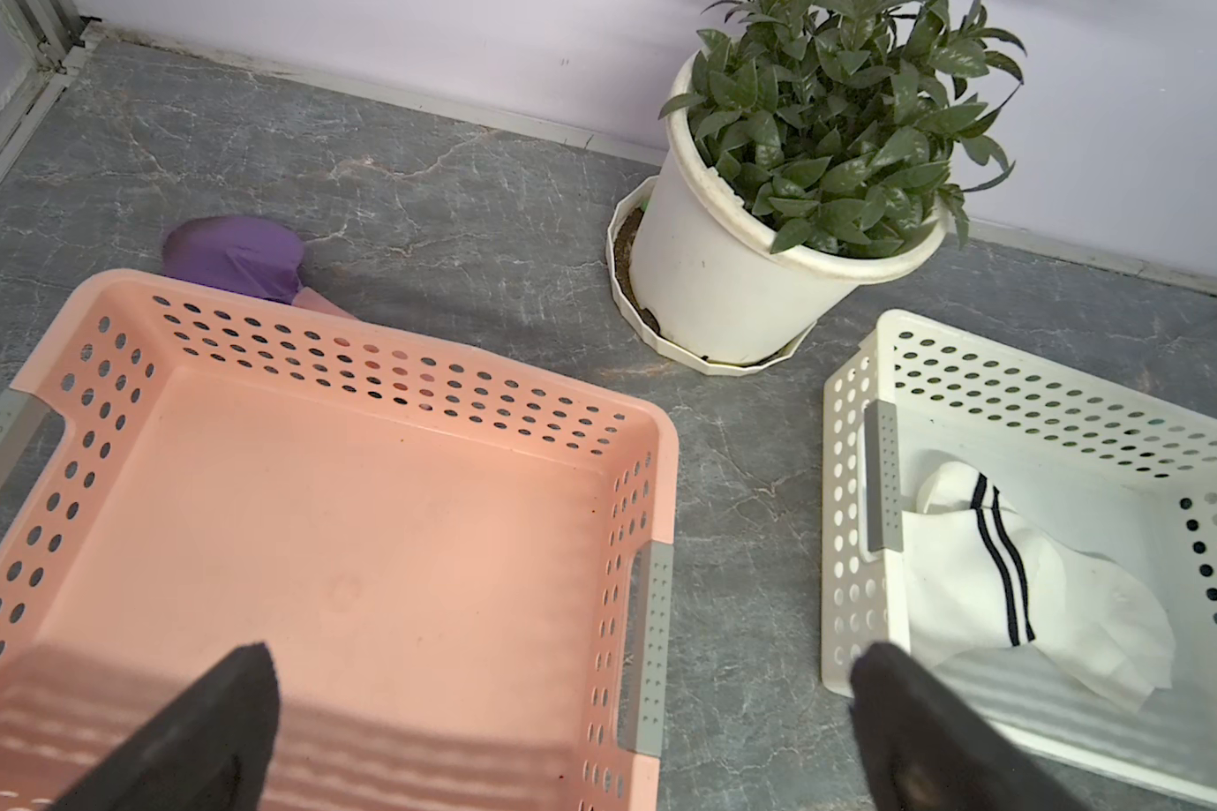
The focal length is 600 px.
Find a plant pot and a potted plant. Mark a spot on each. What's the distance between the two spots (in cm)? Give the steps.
Plant pot: pixel (730, 301), depth ≈ 35.6 cm
Potted plant: pixel (818, 114), depth ≈ 31.1 cm
Gap across the image ≈ 9.4 cm
Depth gap = 35.6 - 31.1 = 4.5 cm
Total distance = √(gap across the image² + depth gap²) = √(9.4² + 4.5²) = 10.4 cm
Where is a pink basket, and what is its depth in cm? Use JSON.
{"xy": [347, 492], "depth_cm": 33.8}
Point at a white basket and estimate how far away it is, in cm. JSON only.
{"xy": [1147, 485], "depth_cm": 43.1}
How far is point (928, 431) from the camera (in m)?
0.438
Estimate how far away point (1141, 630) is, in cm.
36.4
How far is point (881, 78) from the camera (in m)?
0.295
